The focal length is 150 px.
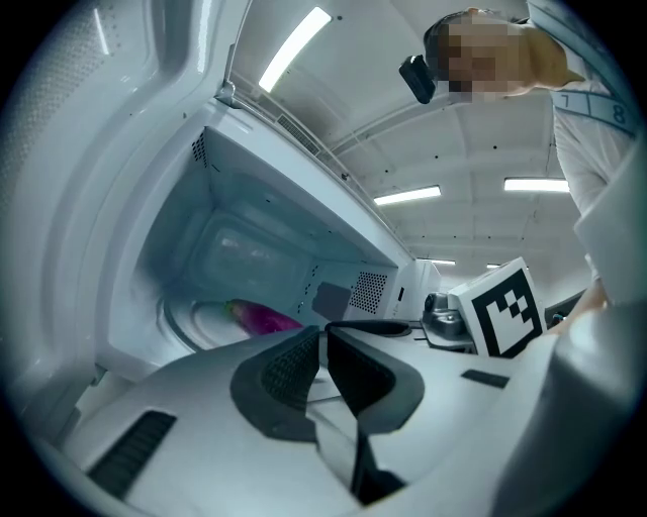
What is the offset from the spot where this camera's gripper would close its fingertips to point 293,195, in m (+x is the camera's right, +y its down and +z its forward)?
(-0.036, -0.113, 0.033)

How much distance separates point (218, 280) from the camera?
12.36 inches

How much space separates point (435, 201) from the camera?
9.816 feet

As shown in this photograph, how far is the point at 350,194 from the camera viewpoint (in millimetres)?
157

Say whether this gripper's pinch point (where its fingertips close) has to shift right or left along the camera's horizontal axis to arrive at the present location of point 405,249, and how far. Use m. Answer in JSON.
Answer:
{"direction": "right", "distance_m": 0.128}

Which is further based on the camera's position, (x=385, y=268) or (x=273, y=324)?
(x=385, y=268)

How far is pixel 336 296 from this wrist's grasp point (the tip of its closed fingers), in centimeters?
19.5

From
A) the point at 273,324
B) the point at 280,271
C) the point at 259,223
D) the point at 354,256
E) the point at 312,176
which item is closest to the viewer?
the point at 312,176

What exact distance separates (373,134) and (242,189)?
2.778 metres

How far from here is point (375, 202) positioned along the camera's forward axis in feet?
9.237

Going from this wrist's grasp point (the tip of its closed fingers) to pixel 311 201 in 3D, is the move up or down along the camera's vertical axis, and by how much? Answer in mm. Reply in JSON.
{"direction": "up", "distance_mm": 106}

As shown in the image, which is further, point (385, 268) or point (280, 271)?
point (280, 271)

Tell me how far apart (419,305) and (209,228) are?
439 millimetres

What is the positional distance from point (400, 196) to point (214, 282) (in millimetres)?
2767

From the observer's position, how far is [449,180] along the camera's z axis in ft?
7.534

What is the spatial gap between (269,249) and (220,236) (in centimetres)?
12.1

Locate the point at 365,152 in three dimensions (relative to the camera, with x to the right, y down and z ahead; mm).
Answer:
(838, -2006, 2594)

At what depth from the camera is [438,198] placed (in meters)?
2.869

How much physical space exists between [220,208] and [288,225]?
155mm

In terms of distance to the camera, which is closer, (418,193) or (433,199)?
(418,193)

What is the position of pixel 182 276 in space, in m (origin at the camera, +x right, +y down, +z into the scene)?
(-0.295, 0.044, 0.253)

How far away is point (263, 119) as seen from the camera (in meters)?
0.099

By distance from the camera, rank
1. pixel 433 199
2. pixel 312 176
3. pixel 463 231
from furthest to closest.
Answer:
pixel 463 231, pixel 433 199, pixel 312 176

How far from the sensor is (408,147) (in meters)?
2.126

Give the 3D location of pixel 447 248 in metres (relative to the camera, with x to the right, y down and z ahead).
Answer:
(4.294, -0.222, 4.393)

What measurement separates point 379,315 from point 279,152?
239mm

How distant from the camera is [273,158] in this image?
112mm
